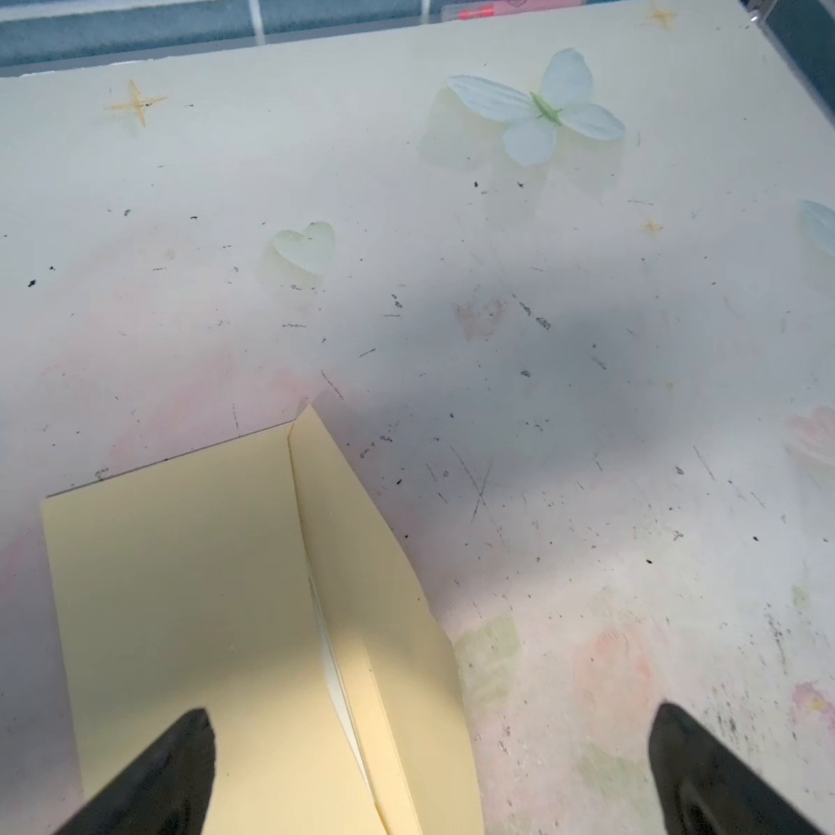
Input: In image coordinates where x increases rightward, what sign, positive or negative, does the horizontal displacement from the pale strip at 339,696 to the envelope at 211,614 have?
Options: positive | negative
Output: negative
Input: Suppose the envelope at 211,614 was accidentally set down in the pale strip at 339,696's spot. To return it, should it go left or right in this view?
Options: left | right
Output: left
